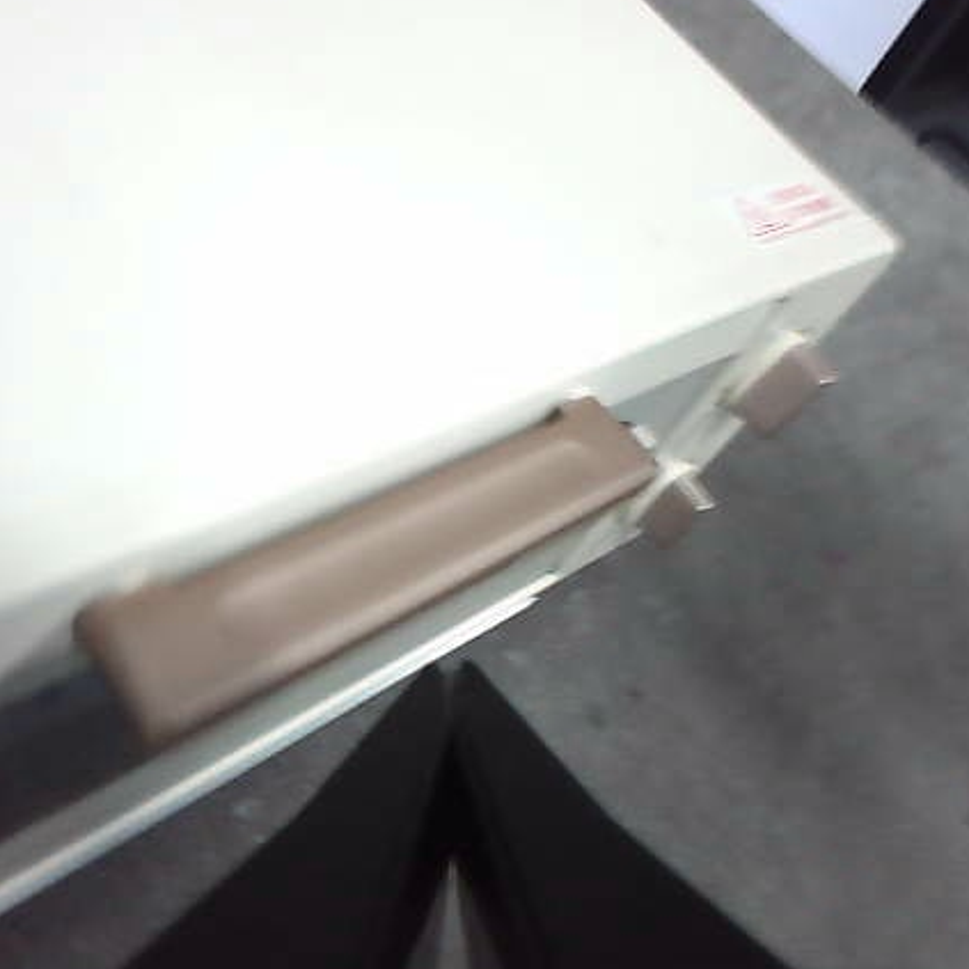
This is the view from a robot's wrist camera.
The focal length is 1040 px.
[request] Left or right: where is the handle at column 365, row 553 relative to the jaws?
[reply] Left
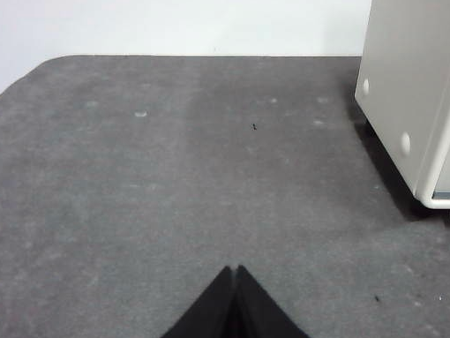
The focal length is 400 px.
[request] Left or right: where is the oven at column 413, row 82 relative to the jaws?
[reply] Right
